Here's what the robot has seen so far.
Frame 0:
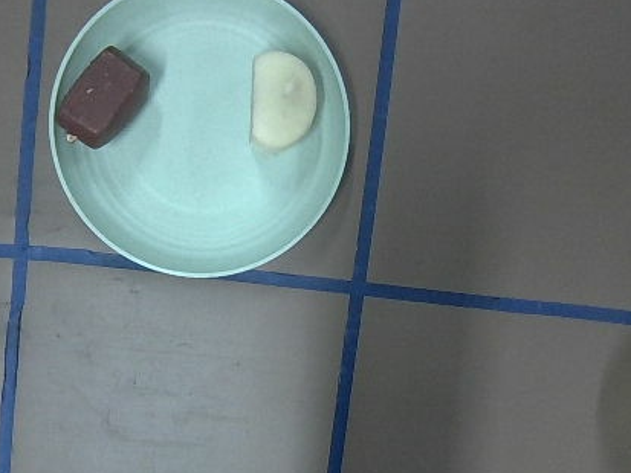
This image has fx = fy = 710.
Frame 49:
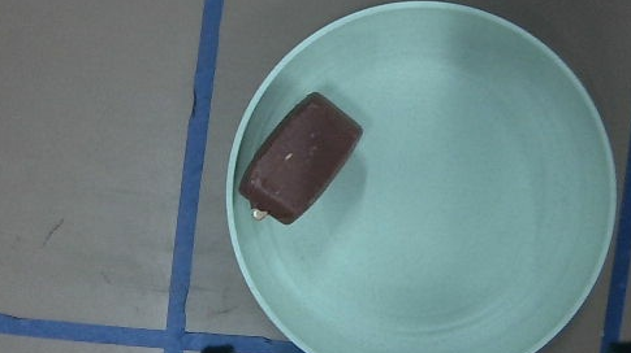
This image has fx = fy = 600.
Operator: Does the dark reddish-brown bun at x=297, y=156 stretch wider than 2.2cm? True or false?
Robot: True.
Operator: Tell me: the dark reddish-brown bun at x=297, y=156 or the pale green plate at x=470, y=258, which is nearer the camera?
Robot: The dark reddish-brown bun.
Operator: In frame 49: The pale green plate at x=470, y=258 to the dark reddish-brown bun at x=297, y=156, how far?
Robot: 11.7cm.
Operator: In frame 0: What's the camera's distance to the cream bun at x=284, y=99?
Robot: 45.5cm.
